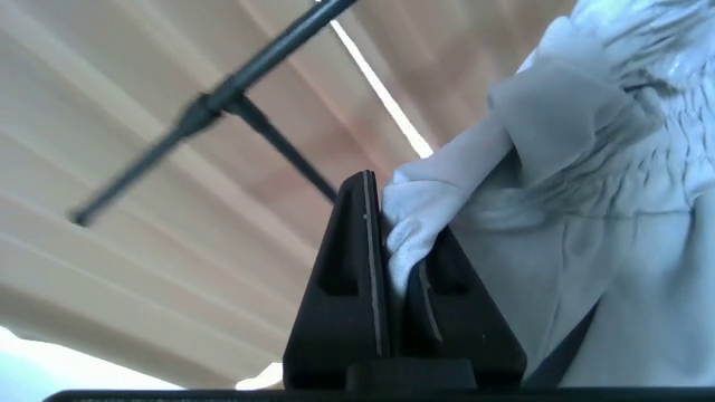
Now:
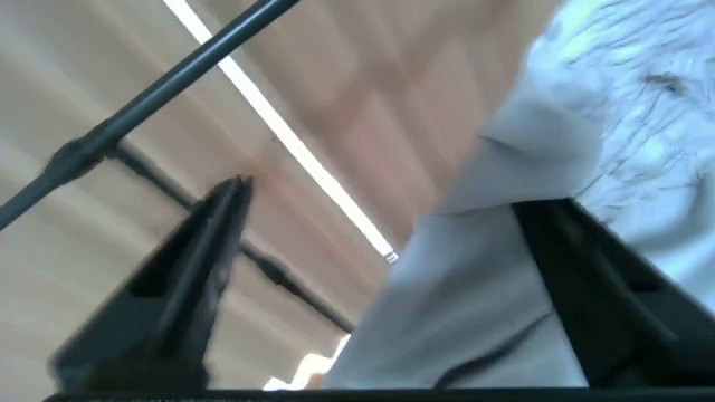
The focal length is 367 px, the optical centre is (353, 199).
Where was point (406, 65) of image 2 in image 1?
[523, 24]
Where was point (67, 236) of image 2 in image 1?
[176, 189]
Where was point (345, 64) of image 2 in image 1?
[455, 23]
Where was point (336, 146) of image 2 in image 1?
[435, 114]
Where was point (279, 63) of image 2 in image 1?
[385, 22]
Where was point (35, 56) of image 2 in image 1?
[161, 17]
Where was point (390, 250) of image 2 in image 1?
hidden
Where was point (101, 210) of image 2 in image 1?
[205, 167]
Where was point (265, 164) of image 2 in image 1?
[358, 130]
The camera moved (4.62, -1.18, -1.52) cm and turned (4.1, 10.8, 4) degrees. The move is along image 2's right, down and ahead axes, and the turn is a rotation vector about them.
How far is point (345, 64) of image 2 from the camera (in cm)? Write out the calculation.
In image 1: (455, 23)
Lens distortion: small
Without the rotation = (455, 23) rotated by (-4.1, -10.8, -4) degrees = (371, 55)
Shift in x = 371 - 345 = 26 px
Pixels from centre = 371 - 353 = 18 px
Depth = (focal length × move right - pixels from centre × move ahead) / shift = (367 × 4.62 - 18 × (-1.52)) / 26 = (1695.54 - (-27.36)) / 26 = 1722.9 / 26 = 66.3 cm
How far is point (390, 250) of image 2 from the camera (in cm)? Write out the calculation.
In image 1: hidden, so can't triangulate
Depth ≈ 99.5 cm
